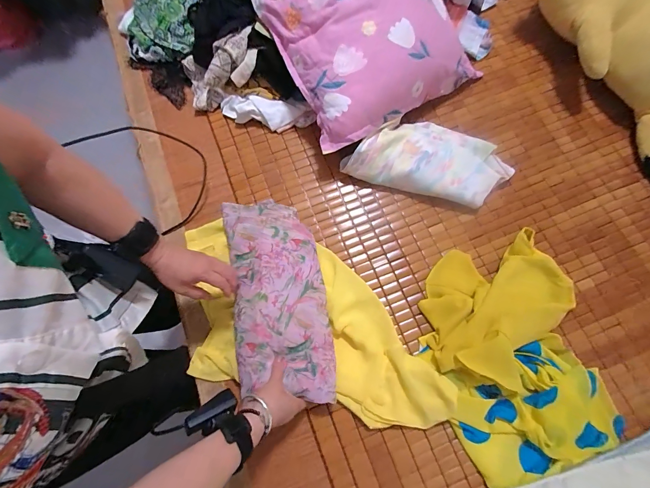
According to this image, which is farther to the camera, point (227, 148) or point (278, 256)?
point (227, 148)

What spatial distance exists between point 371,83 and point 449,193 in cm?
26.4

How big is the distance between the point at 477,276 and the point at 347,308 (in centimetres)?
25.6

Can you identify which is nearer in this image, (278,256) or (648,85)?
(278,256)

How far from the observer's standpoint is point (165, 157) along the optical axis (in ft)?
2.327

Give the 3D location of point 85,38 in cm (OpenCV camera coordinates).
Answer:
(-113.7, -97.4, 147.7)

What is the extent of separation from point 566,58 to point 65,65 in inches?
80.71

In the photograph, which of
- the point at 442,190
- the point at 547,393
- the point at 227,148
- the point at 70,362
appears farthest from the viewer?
the point at 227,148

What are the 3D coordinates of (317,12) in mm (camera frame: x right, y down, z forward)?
(-15, -441, 592)

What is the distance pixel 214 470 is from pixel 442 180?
0.596m

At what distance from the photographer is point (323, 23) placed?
0.595 meters

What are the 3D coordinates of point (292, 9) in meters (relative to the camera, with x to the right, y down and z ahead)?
(-0.062, -0.446, 0.592)

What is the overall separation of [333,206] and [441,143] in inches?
10.29

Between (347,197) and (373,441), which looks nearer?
(373,441)

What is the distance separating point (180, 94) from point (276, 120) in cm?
25.9

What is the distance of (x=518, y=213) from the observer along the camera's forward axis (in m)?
0.653

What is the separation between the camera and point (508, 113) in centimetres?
71.9

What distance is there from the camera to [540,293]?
562 mm

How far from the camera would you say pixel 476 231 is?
0.645 metres

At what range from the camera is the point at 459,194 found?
63.1cm

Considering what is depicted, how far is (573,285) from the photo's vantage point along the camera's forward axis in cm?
58.9

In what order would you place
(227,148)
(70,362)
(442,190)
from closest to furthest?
1. (70,362)
2. (442,190)
3. (227,148)

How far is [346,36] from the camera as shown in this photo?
578 millimetres
